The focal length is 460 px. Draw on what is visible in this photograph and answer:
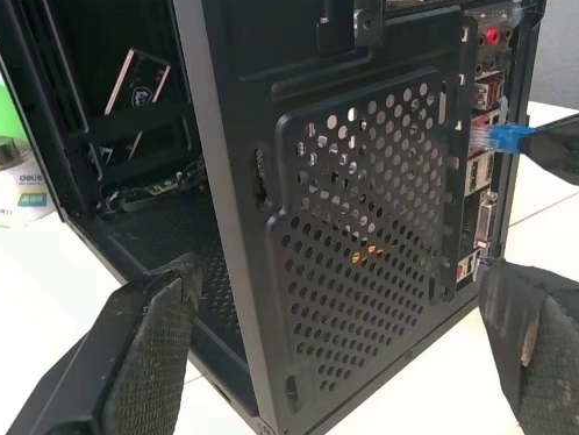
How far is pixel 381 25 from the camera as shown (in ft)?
0.543

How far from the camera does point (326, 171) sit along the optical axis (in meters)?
0.172

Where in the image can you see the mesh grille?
(366,233)

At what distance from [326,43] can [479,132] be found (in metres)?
0.108

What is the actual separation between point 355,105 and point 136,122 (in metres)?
0.319

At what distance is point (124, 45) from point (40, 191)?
190 millimetres

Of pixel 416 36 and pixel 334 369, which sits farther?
pixel 334 369

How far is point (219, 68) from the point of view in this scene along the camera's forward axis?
0.441 ft

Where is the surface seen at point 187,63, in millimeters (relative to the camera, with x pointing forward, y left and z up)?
(140, 31, 46)

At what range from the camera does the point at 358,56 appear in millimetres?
166

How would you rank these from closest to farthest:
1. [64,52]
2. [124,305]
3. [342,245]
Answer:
[124,305]
[342,245]
[64,52]

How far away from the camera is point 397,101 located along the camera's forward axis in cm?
18.4

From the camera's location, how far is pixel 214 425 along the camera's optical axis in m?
0.247

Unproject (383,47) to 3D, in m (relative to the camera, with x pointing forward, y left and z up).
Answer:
(0.171, -0.035, 0.063)

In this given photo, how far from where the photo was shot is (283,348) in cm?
18.7

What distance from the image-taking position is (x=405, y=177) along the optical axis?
8.01 inches

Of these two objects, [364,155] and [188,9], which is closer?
[188,9]

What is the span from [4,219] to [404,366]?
442 millimetres
